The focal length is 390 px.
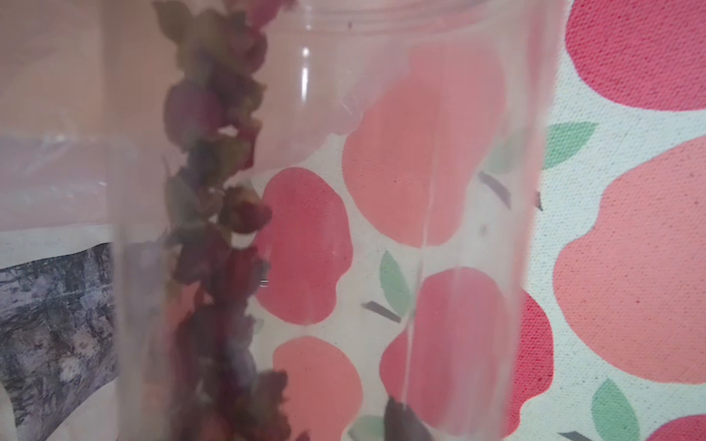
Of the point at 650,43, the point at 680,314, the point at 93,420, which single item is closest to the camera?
the point at 650,43

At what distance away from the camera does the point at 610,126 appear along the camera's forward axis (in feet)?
1.050

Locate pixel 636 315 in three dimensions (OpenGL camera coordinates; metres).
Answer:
(0.225, -0.071, -0.360)

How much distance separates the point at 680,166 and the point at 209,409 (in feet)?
1.264

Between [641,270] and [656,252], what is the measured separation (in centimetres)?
1.7

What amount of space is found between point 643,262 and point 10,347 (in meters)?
0.520

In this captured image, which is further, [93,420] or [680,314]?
[93,420]

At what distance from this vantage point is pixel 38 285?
0.298 metres

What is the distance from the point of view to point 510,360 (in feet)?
1.309

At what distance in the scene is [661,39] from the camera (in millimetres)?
295

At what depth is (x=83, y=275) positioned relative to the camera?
327 millimetres

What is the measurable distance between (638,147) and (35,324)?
19.90 inches

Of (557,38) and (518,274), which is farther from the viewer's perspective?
(518,274)

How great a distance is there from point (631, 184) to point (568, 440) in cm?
23.5

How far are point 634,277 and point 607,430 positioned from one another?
0.141 m

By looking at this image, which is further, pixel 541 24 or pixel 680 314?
pixel 680 314

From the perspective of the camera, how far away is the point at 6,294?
10.94 inches

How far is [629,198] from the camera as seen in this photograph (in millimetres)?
334

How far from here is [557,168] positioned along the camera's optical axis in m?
0.344

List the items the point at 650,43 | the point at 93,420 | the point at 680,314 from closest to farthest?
the point at 650,43 → the point at 680,314 → the point at 93,420

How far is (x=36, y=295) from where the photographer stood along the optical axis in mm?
300

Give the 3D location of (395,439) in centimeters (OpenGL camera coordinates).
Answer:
(0.8, -4.5, -9.0)

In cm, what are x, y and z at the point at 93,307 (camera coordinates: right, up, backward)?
(-25.5, -8.0, -35.0)
